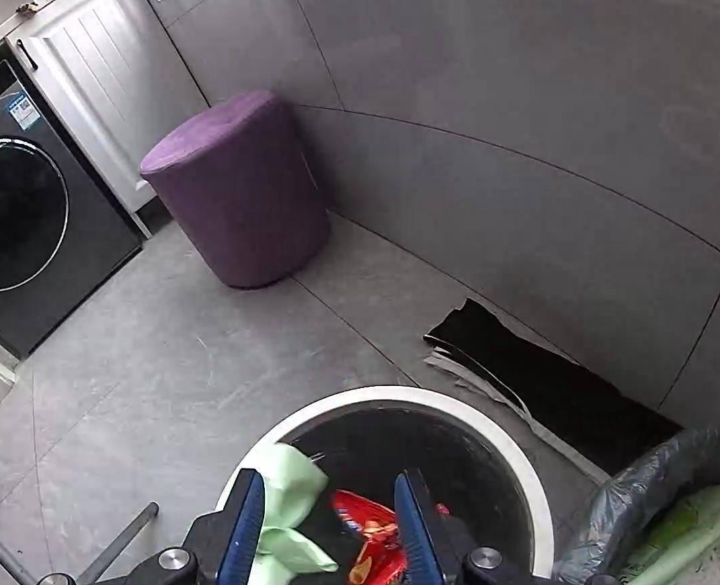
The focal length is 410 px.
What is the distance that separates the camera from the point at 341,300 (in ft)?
2.586

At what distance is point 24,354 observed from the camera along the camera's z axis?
3.487ft

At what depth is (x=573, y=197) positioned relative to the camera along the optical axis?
40.6 centimetres

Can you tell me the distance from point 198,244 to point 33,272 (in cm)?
68.5

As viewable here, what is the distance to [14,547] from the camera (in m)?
0.565

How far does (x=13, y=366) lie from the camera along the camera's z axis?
3.498 feet

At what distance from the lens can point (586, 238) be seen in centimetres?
42.2

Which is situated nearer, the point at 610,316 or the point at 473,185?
the point at 610,316

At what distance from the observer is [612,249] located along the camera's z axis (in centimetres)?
39.8

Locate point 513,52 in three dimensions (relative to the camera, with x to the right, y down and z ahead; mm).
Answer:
(152, -243, 340)

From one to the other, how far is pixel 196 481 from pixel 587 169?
2.320 feet

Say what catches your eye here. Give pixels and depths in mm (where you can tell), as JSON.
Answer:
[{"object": "green tissue packet", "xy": [293, 492]}, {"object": "red snack wrapper", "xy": [370, 553]}, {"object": "purple stool", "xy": [238, 190], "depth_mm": 728}]

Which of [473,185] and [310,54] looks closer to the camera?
[473,185]

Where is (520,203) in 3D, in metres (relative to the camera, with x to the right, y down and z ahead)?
(0.199, -0.118, 0.485)

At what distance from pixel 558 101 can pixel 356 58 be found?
311mm

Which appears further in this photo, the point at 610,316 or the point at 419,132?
the point at 419,132

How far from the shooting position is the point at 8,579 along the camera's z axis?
50.3 cm

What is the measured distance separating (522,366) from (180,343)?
688mm
